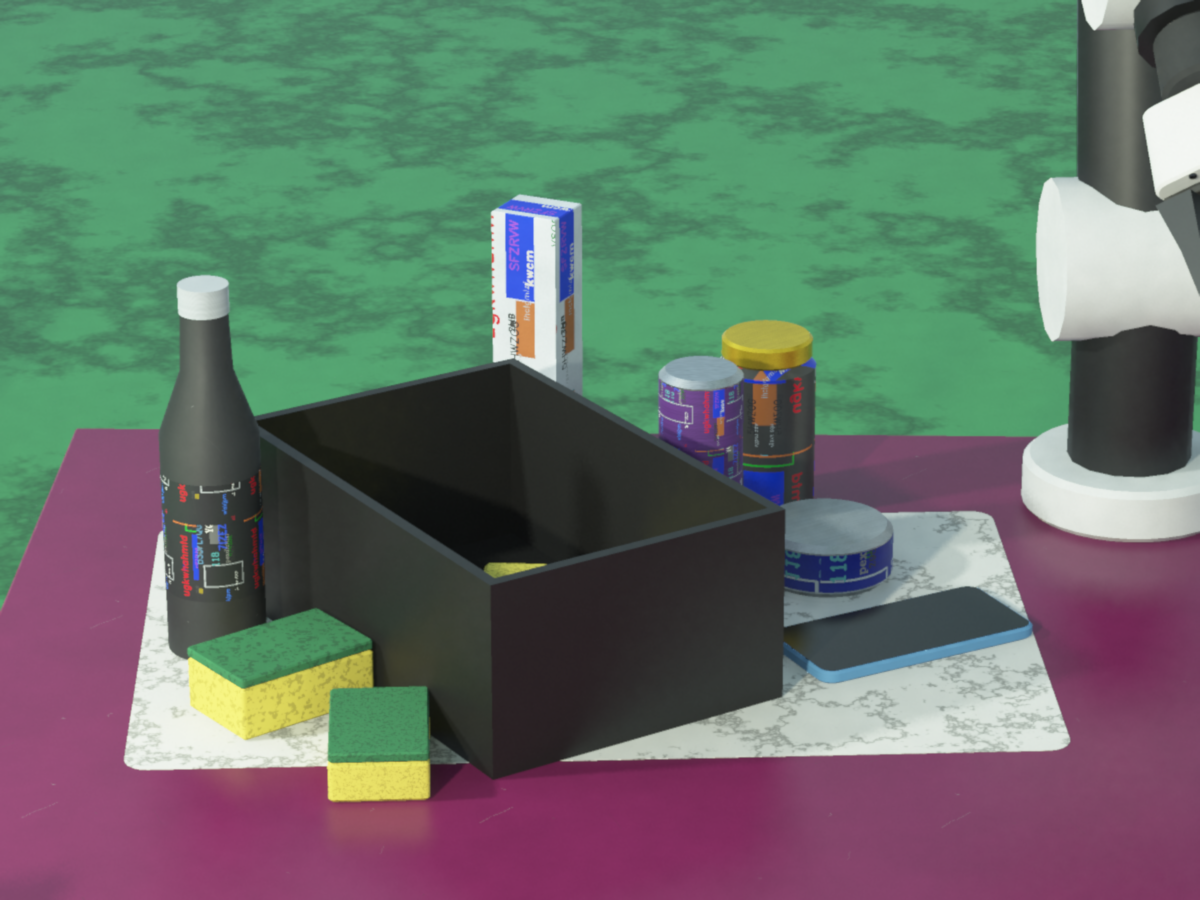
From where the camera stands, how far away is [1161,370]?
8.342ft

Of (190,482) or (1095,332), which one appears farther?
(1095,332)

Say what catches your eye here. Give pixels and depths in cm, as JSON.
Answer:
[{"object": "jar", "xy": [776, 407], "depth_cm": 255.8}, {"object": "bottle", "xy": [210, 481], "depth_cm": 234.4}]

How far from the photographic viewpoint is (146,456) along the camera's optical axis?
2.699 metres

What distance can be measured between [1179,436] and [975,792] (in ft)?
1.414

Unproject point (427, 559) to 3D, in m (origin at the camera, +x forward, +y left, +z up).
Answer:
(2.254, 0.098, -0.062)

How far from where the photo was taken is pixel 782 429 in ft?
8.413

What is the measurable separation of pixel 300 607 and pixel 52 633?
156mm

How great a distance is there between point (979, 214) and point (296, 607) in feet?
9.193

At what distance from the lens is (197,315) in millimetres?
2321

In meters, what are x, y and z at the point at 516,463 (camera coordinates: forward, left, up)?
(2.541, 0.053, -0.009)

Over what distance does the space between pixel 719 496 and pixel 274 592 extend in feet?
0.957

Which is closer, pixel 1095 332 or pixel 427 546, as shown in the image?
pixel 427 546

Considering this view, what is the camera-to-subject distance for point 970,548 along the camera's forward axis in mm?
2547

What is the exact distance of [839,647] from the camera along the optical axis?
7.831 feet

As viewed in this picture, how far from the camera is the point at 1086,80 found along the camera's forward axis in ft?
8.257

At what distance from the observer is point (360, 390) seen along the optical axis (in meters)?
4.520

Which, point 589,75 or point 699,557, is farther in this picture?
point 589,75
